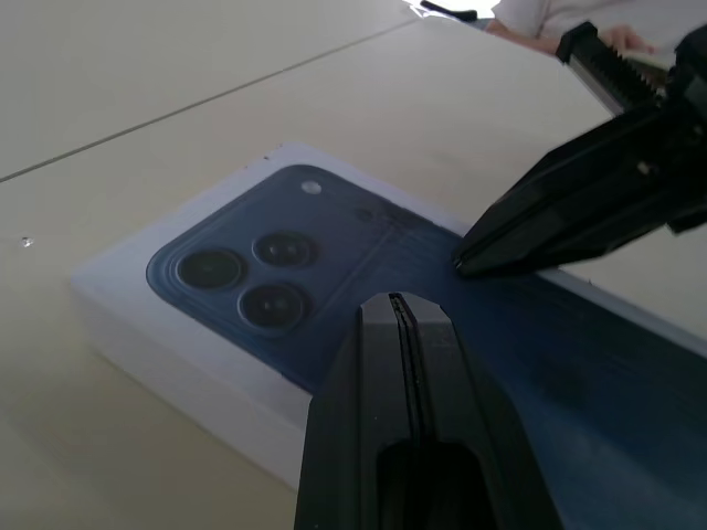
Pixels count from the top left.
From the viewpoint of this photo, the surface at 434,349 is 72 mm away.
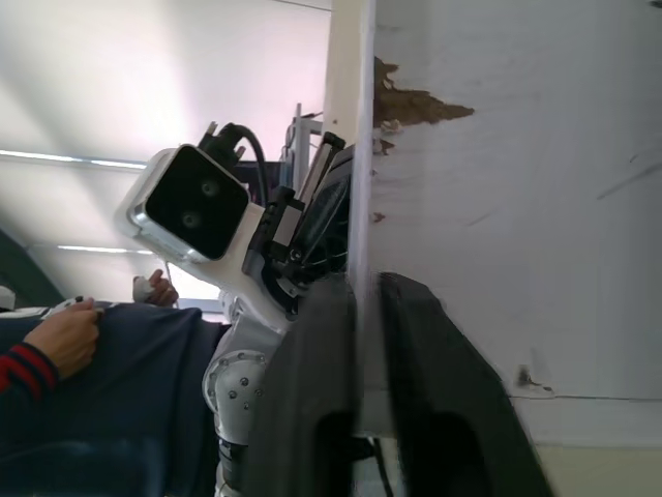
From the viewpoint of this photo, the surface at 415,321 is 72 mm away.
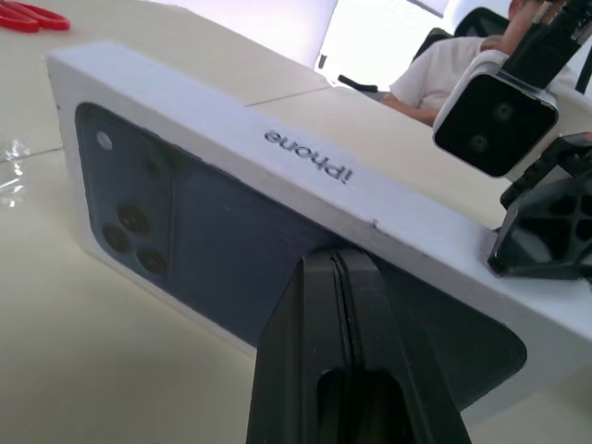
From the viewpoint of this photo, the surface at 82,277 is 155 mm away.
